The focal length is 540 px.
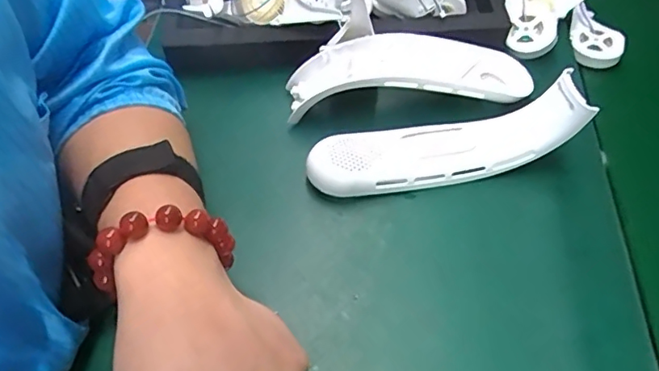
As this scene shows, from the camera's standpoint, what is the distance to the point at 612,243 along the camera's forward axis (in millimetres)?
365

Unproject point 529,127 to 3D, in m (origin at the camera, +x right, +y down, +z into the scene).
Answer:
(0.143, -0.042, 0.385)

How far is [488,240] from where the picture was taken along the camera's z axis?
14.89 inches

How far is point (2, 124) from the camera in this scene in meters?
0.241

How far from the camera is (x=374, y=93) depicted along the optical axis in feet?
1.479

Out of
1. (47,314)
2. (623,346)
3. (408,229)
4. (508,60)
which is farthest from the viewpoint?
(508,60)

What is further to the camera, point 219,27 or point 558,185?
point 219,27

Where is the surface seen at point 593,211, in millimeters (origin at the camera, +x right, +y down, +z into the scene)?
(187, 19, 381)

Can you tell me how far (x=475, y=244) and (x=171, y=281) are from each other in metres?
0.213

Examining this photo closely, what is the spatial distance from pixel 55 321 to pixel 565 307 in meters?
0.304

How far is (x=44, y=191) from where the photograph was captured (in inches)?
10.67

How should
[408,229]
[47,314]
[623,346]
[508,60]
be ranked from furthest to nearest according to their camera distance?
1. [508,60]
2. [408,229]
3. [623,346]
4. [47,314]

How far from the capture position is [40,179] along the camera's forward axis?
0.873 feet

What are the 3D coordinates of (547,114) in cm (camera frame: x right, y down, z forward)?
(15.5, -5.1, 38.2)

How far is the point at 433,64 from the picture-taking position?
1.451ft

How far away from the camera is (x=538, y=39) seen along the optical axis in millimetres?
462

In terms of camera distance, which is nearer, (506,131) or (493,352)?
(493,352)

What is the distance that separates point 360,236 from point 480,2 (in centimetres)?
25.2

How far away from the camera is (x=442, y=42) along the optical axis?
0.442m

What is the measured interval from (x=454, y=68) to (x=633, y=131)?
293 mm

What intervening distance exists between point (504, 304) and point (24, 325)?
0.277 m

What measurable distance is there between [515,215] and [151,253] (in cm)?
25.6

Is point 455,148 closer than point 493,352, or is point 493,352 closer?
point 493,352
